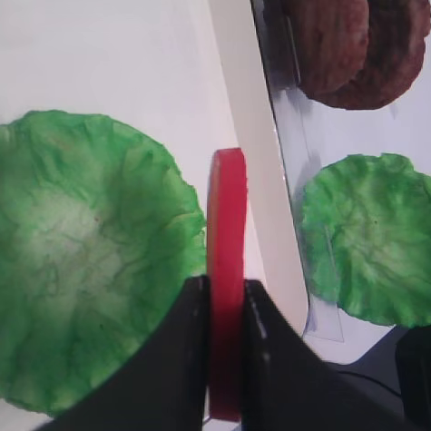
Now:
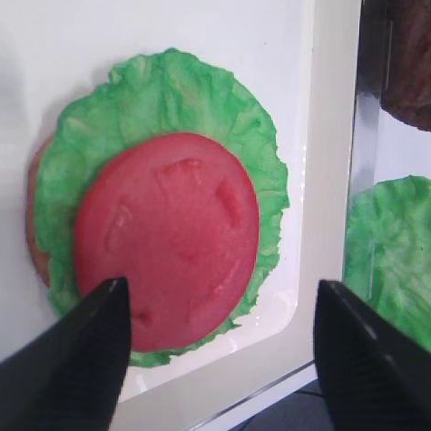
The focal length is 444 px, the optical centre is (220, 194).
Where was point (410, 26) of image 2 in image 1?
[303, 17]
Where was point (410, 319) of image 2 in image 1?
[384, 292]
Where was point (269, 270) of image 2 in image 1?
hidden
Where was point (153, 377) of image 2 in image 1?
hidden
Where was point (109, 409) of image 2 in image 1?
on the gripper
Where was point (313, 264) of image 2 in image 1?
[272, 261]
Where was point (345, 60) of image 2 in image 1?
[250, 64]
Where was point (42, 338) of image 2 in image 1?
on the gripper
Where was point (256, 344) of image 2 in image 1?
hidden
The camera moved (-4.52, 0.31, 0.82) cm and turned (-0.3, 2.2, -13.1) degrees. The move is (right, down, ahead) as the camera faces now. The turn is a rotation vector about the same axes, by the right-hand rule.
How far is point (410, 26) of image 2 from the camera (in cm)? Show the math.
In image 1: (303, 17)
Lens distortion: small
Without the rotation = (303, 17) rotated by (0.3, -2.2, 13.1) degrees = (324, 37)
Parallax in x = 324 − 410 = -86 px
Pixels from centre = 324 − 220 = 104 px
Depth = (focal length × move right − pixels from centre × move ahead) ÷ parallax = (444 × (-4.52) − 104 × 0.82) ÷ (-86) = (-2006.88 − 85.28) ÷ (-86) = -2092.16 ÷ (-86) = 24.3 cm
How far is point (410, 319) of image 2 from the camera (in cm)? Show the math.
In image 1: (384, 292)
Lens distortion: small
Without the rotation = (384, 292) rotated by (0.3, -2.2, 13.1) degrees = (339, 321)
Parallax in x = 339 − 410 = -71 px
Pixels from centre = 339 − 220 = 119 px
Depth = (focal length × move right − pixels from centre × move ahead) ÷ parallax = (444 × (-4.52) − 119 × 0.82) ÷ (-71) = (-2006.88 − 97.58) ÷ (-71) = -2104.46 ÷ (-71) = 29.6 cm
